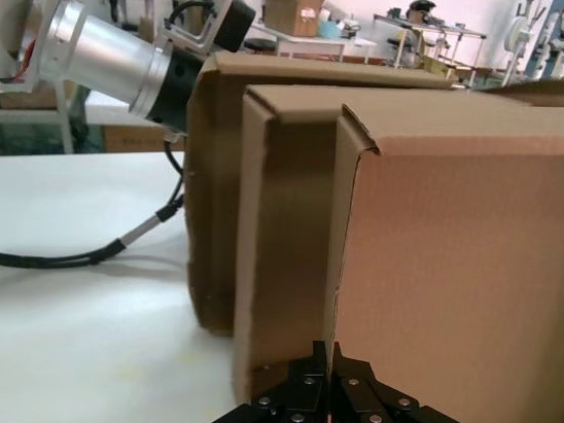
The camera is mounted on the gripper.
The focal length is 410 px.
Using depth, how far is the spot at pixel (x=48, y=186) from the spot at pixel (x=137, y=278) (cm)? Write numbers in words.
twenty-four centimetres
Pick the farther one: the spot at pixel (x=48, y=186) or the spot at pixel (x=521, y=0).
the spot at pixel (x=521, y=0)
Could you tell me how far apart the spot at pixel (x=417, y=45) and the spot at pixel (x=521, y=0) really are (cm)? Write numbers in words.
two hundred nine centimetres
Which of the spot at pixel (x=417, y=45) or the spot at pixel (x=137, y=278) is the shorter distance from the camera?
the spot at pixel (x=137, y=278)
